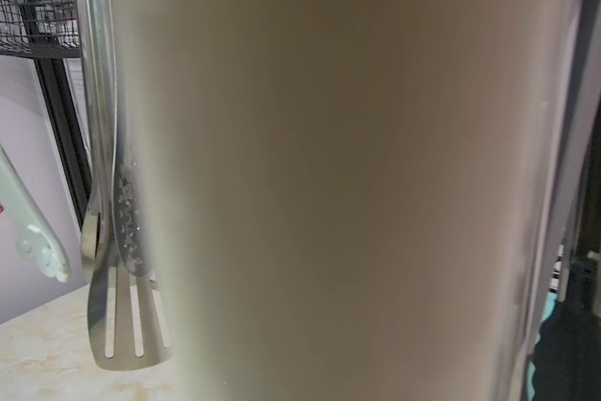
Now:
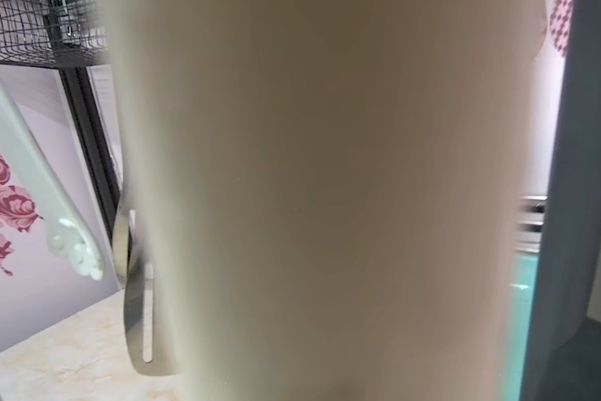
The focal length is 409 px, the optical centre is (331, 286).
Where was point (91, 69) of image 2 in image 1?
[68, 61]
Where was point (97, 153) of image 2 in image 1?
[71, 146]
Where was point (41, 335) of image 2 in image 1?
[7, 325]
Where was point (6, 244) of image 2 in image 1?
out of view
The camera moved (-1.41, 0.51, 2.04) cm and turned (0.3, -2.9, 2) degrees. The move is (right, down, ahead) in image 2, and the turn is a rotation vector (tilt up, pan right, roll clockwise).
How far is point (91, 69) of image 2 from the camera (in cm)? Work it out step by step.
Same point in image 1: (68, 61)
Lens distortion: small, but non-square pixels can throw off triangulation
Depth by eye ≈ 64.6 cm
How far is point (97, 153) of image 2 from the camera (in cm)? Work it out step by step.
Same point in image 1: (71, 146)
Lens distortion: small, but non-square pixels can throw off triangulation
Depth by eye ≈ 68.0 cm
